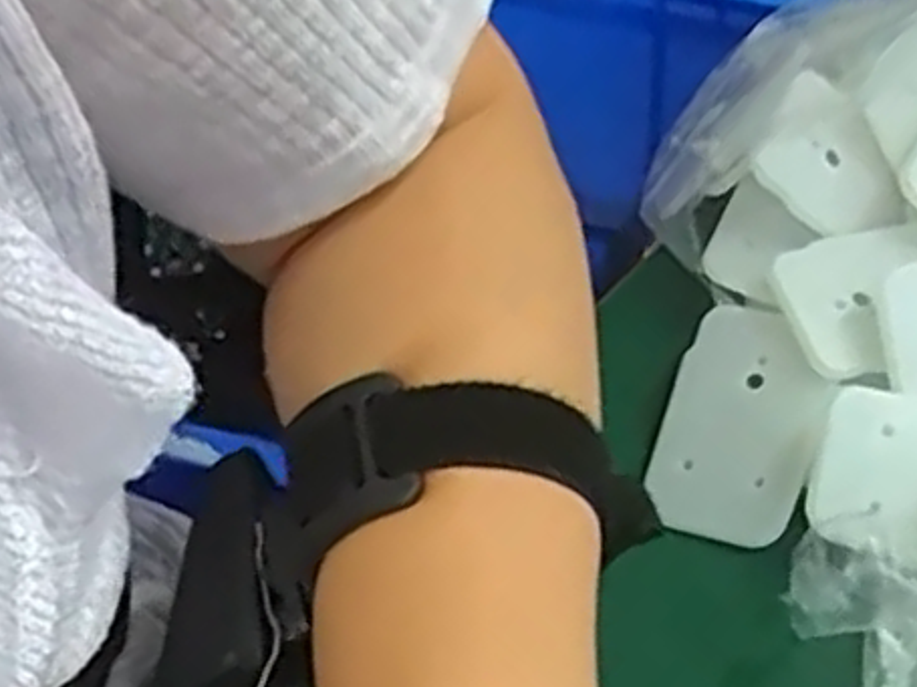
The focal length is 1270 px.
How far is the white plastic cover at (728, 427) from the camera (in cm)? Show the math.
Edge pixels: (780, 314), (703, 538)
Actual span ≈ 6.5 cm
Span in pixels = √((780 − 703)² + (538 − 314)²) = 237 px
Distance = focal length × actual span / span in pixels = 1270 × 6.5 / 237 = 34.8 cm
